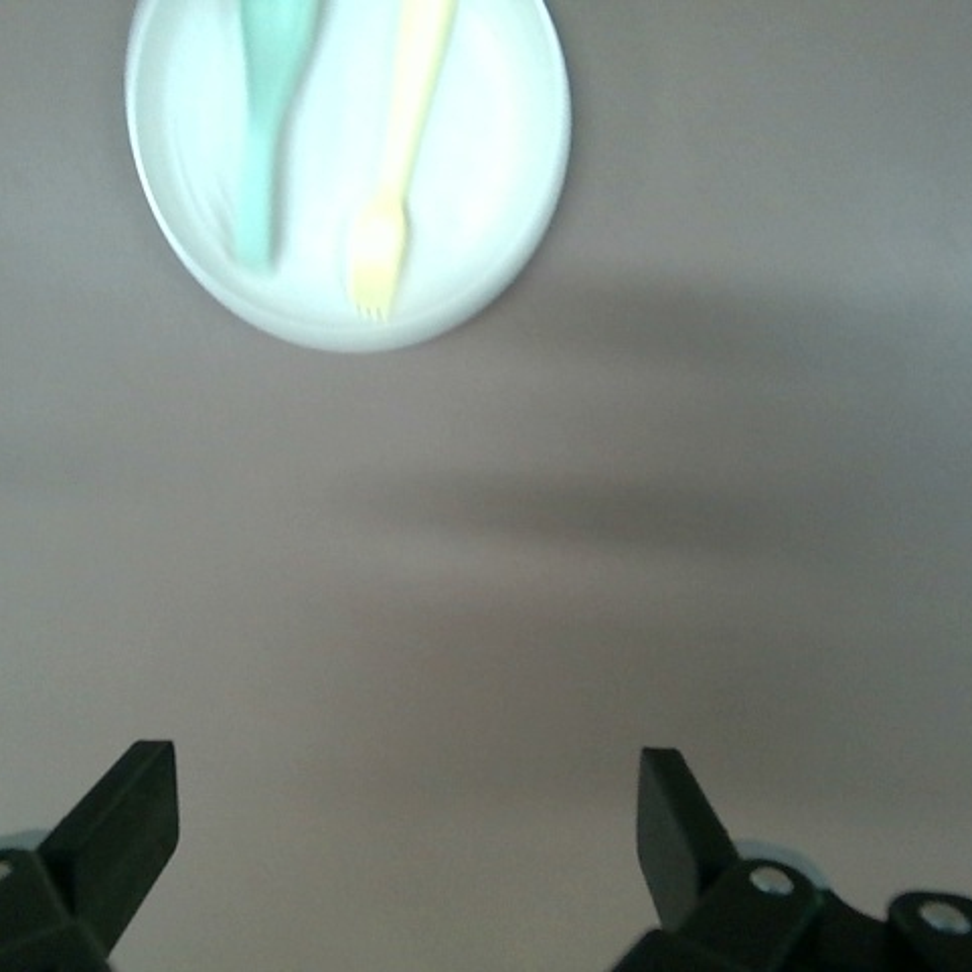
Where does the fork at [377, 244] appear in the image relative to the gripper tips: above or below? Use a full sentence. In the image, the fork at [377, 244] is above the gripper tips.
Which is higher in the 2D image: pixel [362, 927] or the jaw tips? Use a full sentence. The jaw tips are higher in the 2D image.
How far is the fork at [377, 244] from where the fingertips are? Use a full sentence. The gap from the gripper tips to the fork at [377, 244] is around 28.7 centimeters.
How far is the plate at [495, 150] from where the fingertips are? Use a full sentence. The gap from the gripper tips to the plate at [495, 150] is around 30.8 centimeters.
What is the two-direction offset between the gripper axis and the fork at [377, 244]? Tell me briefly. Shift 2.9 centimeters to the left and 16.5 centimeters up.
